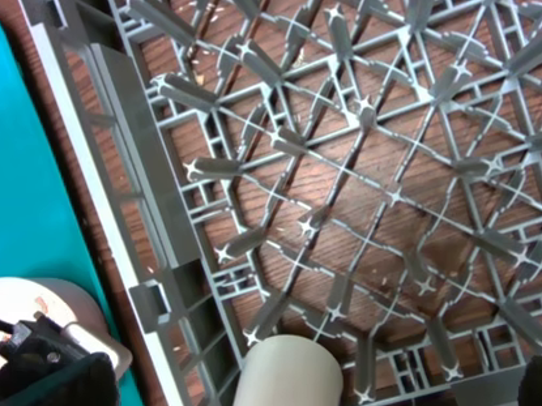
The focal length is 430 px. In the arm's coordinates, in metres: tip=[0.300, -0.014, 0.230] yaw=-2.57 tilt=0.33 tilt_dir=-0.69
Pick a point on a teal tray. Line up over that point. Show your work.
Teal tray: pixel (20, 239)
Going straight down, the gripper lands at: (349, 234)
Offset right in the picture ≈ -0.284 m
Offset up in the picture ≈ -0.012 m
Picture right, in the arm's axes = (cos(yaw), sin(yaw)) = (cos(-2.57), sin(-2.57)) = (-0.841, -0.541)
Picture up, in the arm's axes = (-sin(yaw), cos(yaw)) = (0.541, -0.841)
Move = offset right * picture right + offset up * picture up = -0.284 * (-0.841, -0.541) + (-0.012) * (0.541, -0.841) = (0.232, 0.164) m
New position = tip + move = (0.300, -0.014) + (0.232, 0.164) = (0.532, 0.150) m
Distance to move = sqrt(0.232^2 + 0.164^2) = 0.284 m
Already lined up (within 0.02 m)? 0.284 >= 0.02, so no
